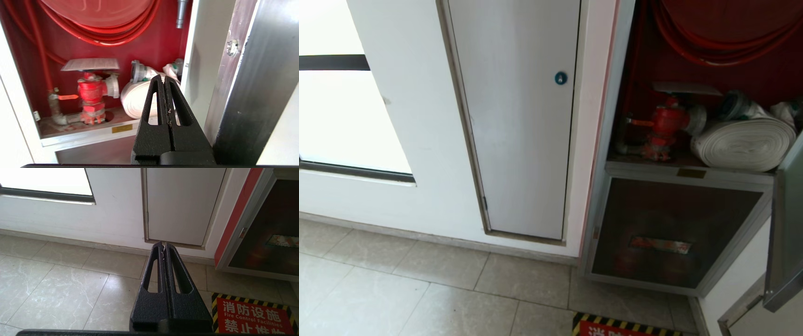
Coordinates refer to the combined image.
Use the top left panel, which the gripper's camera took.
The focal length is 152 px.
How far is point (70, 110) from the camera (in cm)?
72.8
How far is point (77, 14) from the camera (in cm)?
45.7
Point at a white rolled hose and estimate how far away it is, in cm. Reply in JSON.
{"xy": [134, 97], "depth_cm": 68.2}
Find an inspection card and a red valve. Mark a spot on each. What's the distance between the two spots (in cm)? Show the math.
Inspection card: at (90, 64), depth ≈ 57.0 cm
Red valve: at (91, 92), depth ≈ 60.9 cm
Gap across the image ≈ 10.8 cm
Depth gap = 60.9 − 57.0 = 3.9 cm
Total distance = √(gap across the image² + depth gap²) = √(10.8² + 3.9²) = 11.5 cm
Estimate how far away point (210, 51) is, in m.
0.543
